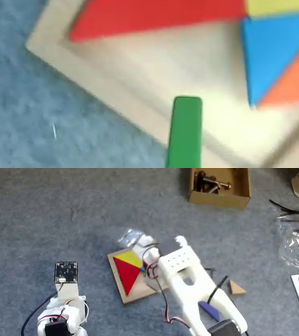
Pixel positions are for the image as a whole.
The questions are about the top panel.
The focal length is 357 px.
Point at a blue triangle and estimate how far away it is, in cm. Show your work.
Position in the image: (276, 44)
Endpoints: (246, 20), (294, 60)
Size in pixels = √((294 − 246)² + (60 − 20)²) = 62 px
Actual size ≈ 2.4 cm
Depth = focal length × actual size ÷ size in pixels = 357 × 2.4 ÷ 62 = 13.8 cm
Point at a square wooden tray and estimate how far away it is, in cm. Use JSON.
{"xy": [82, 68], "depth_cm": 14.3}
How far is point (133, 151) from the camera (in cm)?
16.3
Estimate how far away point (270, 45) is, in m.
0.136
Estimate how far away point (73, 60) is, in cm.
14.2
